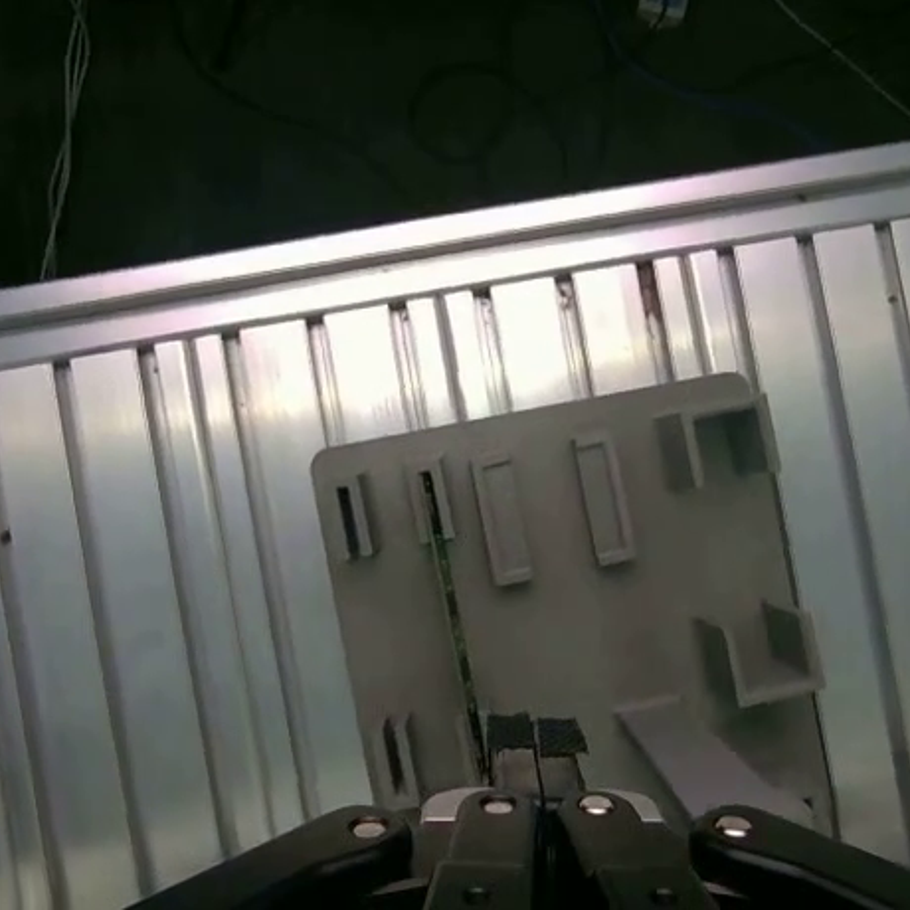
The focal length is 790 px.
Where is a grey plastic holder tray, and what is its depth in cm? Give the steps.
Location: (612, 525)
Edges: (352, 679), (791, 596)
Apparent size = √((791 - 352)² + (679 - 596)²) = 447 px
True size ≈ 20.6 cm
Depth = focal length × true size / apparent size = 790 × 20.6 / 447 = 36.4 cm
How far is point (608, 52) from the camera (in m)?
1.21
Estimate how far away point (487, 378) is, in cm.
37.1
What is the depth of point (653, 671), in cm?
35.9
